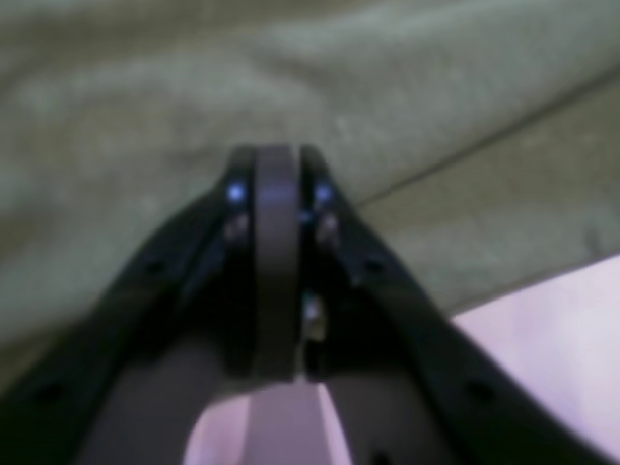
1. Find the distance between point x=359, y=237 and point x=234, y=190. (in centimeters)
2.5 cm
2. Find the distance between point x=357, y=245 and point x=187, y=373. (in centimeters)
3.4 cm
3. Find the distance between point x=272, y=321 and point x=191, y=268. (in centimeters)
2.0 cm
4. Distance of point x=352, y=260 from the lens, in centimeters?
8.7 cm
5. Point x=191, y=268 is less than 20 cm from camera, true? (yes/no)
yes
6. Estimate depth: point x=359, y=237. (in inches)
3.7 in
